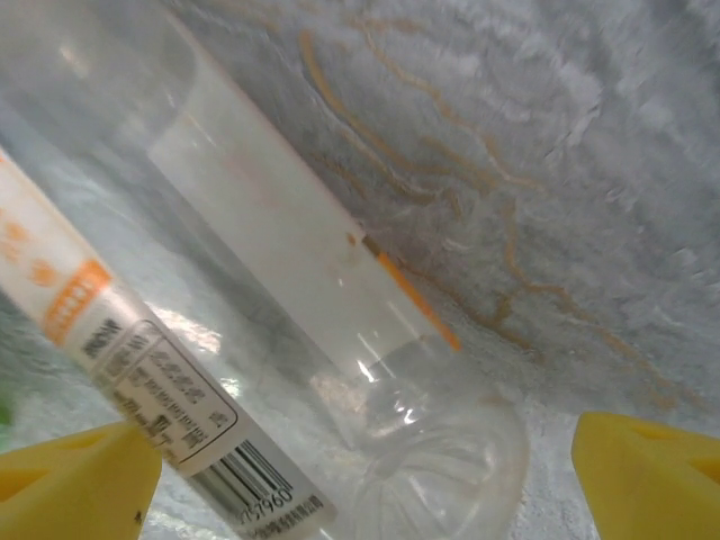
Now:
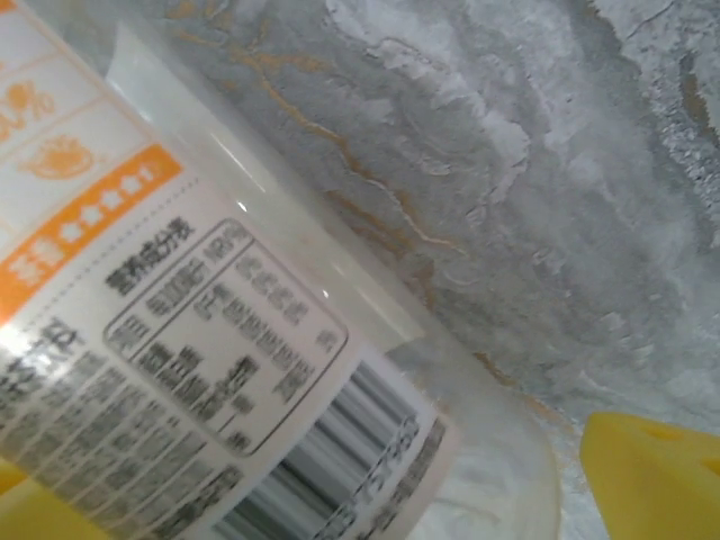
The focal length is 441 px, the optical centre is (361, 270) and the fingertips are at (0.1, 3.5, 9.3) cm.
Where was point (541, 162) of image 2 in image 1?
[614, 107]
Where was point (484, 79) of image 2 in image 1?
[561, 35]
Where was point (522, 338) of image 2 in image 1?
[597, 272]
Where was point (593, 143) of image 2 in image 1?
[662, 89]
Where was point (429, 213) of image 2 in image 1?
[511, 155]
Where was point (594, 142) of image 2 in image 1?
[663, 88]
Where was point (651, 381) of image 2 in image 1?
out of view
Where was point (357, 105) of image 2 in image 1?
[449, 60]
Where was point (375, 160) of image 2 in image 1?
[464, 108]
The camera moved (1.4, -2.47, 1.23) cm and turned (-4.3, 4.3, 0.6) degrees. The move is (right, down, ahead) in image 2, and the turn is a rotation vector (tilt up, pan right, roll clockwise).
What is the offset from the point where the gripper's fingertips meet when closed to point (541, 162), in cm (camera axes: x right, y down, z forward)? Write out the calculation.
Match in image 1: (614, 107)
Lens distortion: small
Without the rotation = (614, 107) rotated by (4.3, -4.3, -0.6) degrees = (577, 73)
Shift in y = 73 - 162 = -89 px
Pixels from centre = 73 - 270 = -197 px
Depth = (focal length · move down - pixels from centre · move ahead) / shift = (441 · (-2.47) - (-197) · 1.23) / (-89) = (-1089.27 - (-242.31)) / (-89) = -846.96 / (-89) = 9.5 cm
Right of the camera = (x - centre x) · depth / focal length = (541 - 361) · 9.5 / 441 = 3.9 cm
Down from the camera = (y - centre y) · depth / focal length = (162 - 270) · 9.5 / 441 = -2.3 cm
From the fingertips = (right, down, depth) - fingertips = (3.9, -2.3, 9.5) - (0.1, 3.5, 9.3) = (3.8, -5.8, 0.2) cm
If I closed now, would that point be between the fingertips? no
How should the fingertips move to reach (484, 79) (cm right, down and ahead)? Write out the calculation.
Match in image 1: (561, 35)
Lens distortion: small
Without the rotation = (561, 35) rotated by (4.3, -4.3, -0.6) degrees = (527, -3)
Shift in y = -3 - 79 = -82 px
Pixels from centre = -3 - 270 = -273 px
Depth = (focal length · move down - pixels from centre · move ahead) / shift = (441 · (-2.47) - (-273) · 1.23) / (-82) = (-1089.27 - (-335.79)) / (-82) = -753.48 / (-82) = 9.2 cm
Right of the camera = (x - centre x) · depth / focal length = (484 - 361) · 9.2 / 441 = 2.6 cm
Down from the camera = (y - centre y) · depth / focal length = (79 - 270) · 9.2 / 441 = -4.0 cm
From the fingertips = (right, down, depth) - fingertips = (2.6, -4.0, 9.2) - (0.1, 3.5, 9.3) = (2.5, -7.5, -0.1) cm
If I closed now, would that point be between the fingertips? no
